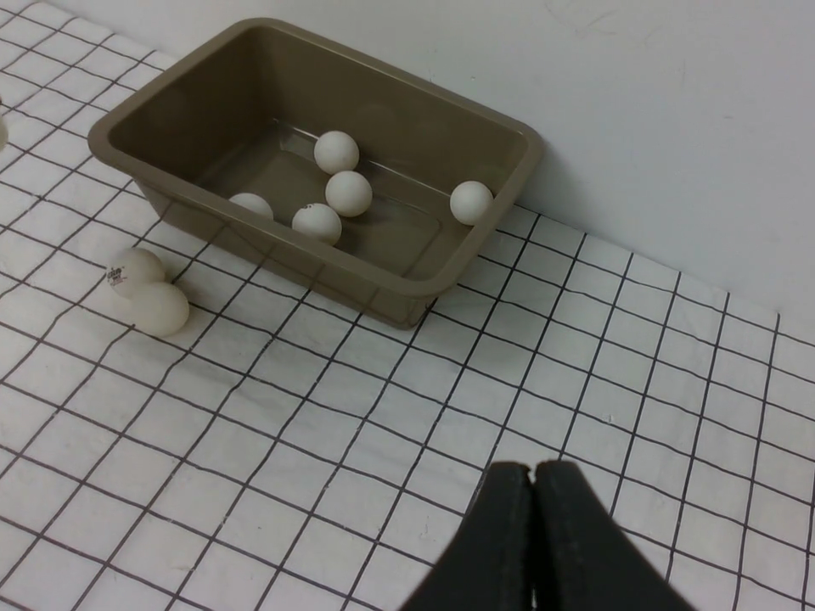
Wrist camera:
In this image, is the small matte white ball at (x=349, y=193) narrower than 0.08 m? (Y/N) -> Y.
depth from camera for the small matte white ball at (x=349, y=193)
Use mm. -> About 664 mm.
